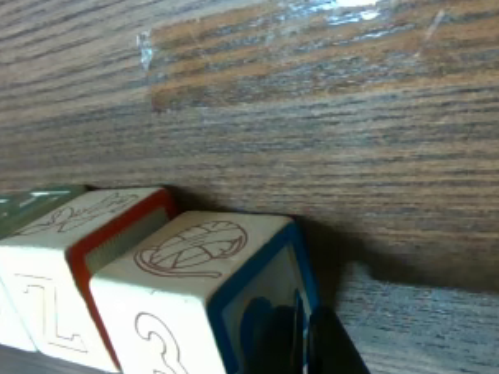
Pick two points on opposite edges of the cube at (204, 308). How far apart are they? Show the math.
Physical span: about 4.2 cm
Opposite edges: (122, 366), (302, 241)
Span in the image = sqrt((302 - 122)^2 + (366 - 241)^2) = 219 px
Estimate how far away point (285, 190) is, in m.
0.104
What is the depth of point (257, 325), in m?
0.093
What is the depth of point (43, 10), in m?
0.122
